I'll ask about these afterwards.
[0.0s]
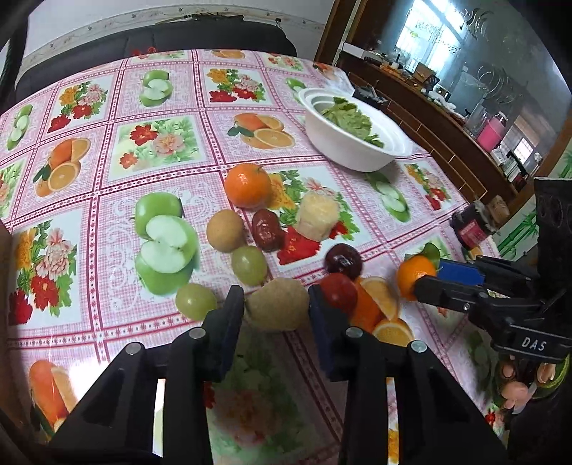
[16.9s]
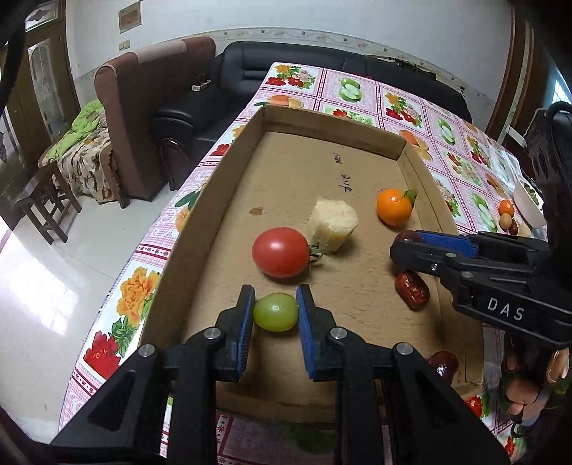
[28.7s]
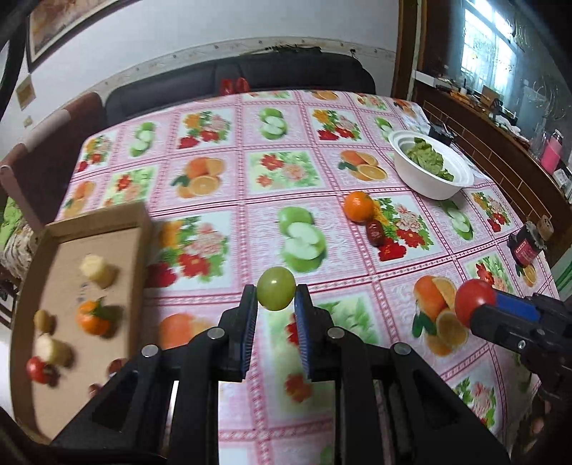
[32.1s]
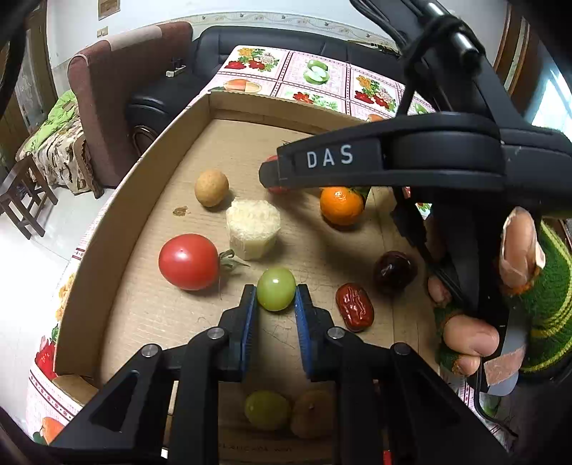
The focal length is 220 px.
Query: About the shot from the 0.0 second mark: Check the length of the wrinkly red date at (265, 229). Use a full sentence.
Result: The actual length of the wrinkly red date at (265, 229) is close to 0.032 m.
